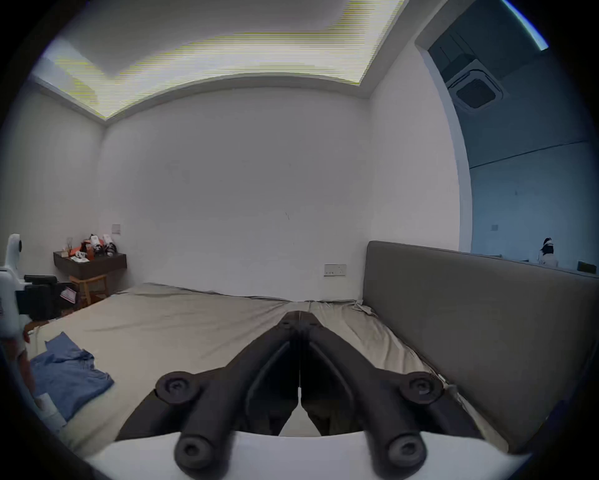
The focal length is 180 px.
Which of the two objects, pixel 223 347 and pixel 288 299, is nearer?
pixel 223 347

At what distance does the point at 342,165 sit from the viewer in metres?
1.32

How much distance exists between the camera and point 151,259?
1241 mm

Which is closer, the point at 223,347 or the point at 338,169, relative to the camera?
the point at 223,347

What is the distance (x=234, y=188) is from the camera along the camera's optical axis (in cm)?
127.3

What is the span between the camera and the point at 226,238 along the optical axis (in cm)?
129.1

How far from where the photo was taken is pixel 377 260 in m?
1.17

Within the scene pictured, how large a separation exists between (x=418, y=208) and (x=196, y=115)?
1911 mm

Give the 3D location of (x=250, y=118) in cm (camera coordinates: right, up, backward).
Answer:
(-41.5, 102.7, -124.1)

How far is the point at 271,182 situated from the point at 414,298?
3.953 ft

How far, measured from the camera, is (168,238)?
4.094 feet

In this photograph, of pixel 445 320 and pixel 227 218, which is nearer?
pixel 445 320

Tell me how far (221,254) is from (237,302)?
15.20 inches

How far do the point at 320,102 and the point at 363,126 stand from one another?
0.44m

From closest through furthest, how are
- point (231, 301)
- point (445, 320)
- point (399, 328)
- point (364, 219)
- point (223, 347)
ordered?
point (445, 320) → point (223, 347) → point (399, 328) → point (231, 301) → point (364, 219)

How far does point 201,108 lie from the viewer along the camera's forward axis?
3.903 ft

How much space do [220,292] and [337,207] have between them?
1155 mm

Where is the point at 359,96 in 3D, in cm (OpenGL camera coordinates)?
(57.8, 138.8, -128.6)

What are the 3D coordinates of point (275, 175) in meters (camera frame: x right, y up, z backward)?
(-0.182, 0.498, -1.290)

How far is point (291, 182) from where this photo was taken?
1.30m

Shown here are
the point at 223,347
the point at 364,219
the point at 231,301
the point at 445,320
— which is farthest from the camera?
the point at 364,219

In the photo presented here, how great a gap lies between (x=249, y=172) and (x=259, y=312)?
1.02 meters

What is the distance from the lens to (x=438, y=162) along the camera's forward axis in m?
0.64
